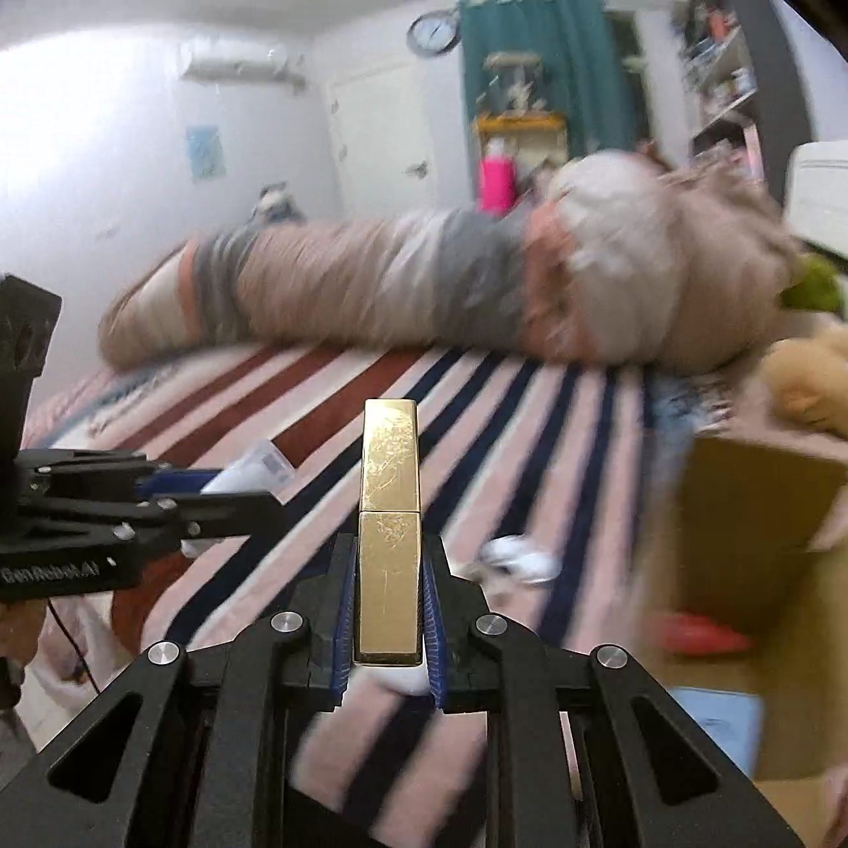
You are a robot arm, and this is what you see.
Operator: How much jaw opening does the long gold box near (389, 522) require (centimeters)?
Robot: 1.9 cm
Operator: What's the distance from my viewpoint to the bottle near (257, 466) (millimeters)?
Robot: 180 mm
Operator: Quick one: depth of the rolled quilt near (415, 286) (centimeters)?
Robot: 62.6 cm
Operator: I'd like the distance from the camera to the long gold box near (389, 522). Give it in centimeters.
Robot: 12.2 cm
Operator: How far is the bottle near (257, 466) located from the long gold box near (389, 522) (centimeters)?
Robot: 8.4 cm
